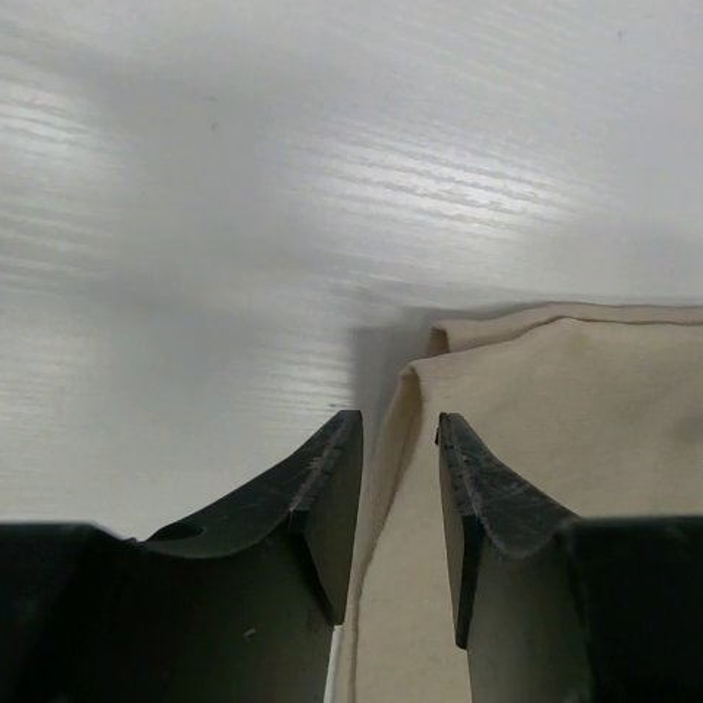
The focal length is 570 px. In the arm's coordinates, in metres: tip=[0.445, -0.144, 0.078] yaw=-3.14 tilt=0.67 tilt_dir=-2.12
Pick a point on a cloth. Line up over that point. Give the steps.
Cloth: pixel (611, 406)
Going straight down, the gripper lands at: (336, 353)
Error right in the picture ≈ 0.123 m
Error up in the picture ≈ -0.040 m
Picture right, in the arm's axes = (cos(yaw), sin(yaw)) = (cos(-3.14), sin(-3.14)) = (-1.000, -0.002)
Picture up, in the arm's axes = (-sin(yaw), cos(yaw)) = (0.002, -1.000)
Move = error right × picture right + error up × picture up = 0.123 × (-1.000, -0.002) + (-0.040) × (0.002, -1.000) = (-0.123, 0.040) m
Target = tip + move = (0.445, -0.144) + (-0.123, 0.040) = (0.322, -0.104) m
Length of the move = √((-0.123)² + 0.040²) = 0.129 m
Lined up already (within 0.02 m)? 0.129 ≥ 0.02, so no
